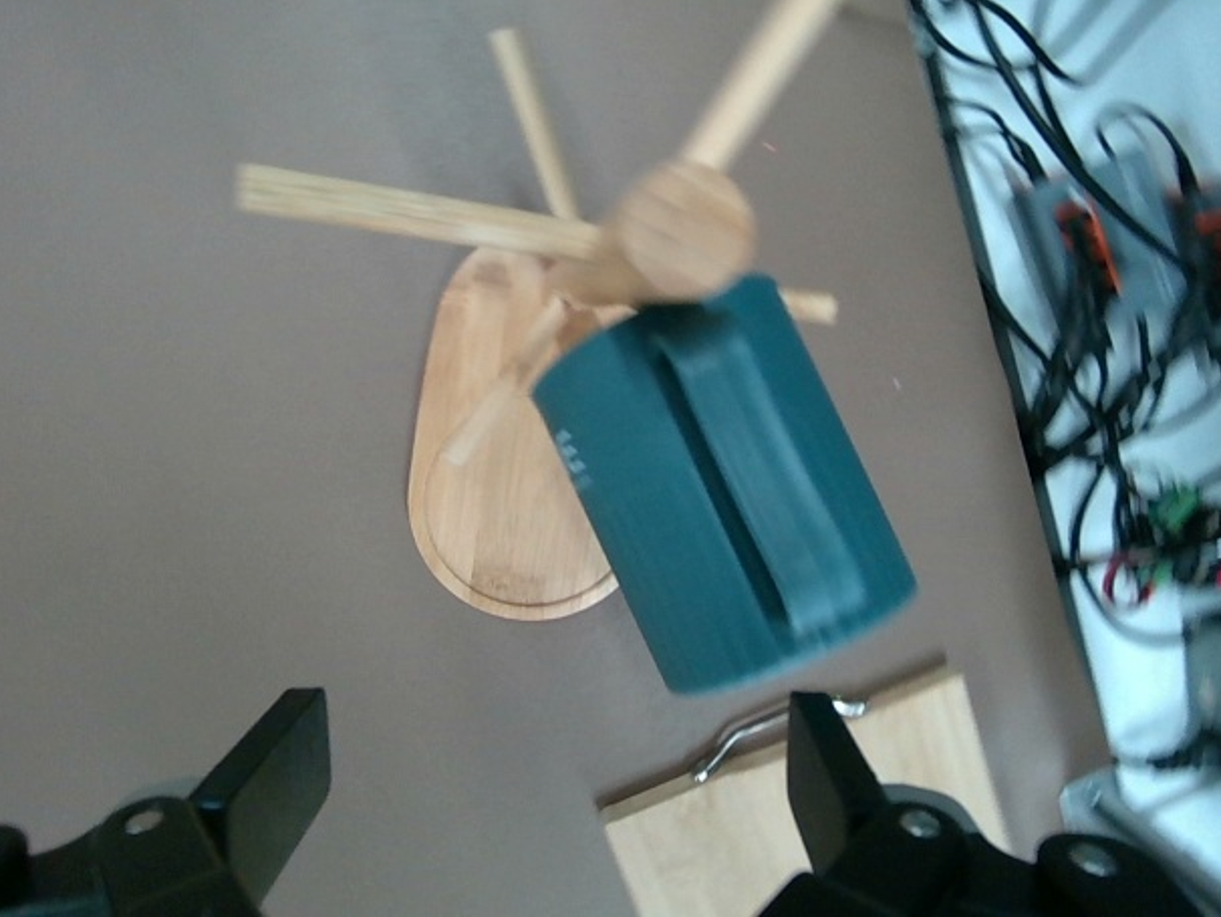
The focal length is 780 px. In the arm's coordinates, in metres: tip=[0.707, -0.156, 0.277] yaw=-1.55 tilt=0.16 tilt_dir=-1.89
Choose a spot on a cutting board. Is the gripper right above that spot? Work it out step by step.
Cutting board: pixel (714, 847)
Going straight down, the gripper lands at: (511, 488)
Error right in the picture ~ 0.114 m
Error up in the picture ~ -0.230 m
Picture right, in the arm's axes = (cos(yaw), sin(yaw)) = (cos(-1.55), sin(-1.55)) = (0.021, -1.000)
Picture up, in the arm's axes = (-sin(yaw), cos(yaw)) = (1.000, 0.021)
Move = error right * picture right + error up * picture up = 0.114 * (0.021, -1.000) + (-0.230) * (1.000, 0.021) = (-0.228, -0.119) m
Goal = tip + move = (0.707, -0.156) + (-0.228, -0.119) = (0.479, -0.275) m
Length of the move = sqrt((-0.228)**2 + (-0.119)**2) = 0.257 m
Lined up (within 0.02 m)? 0.257 >= 0.02, so no
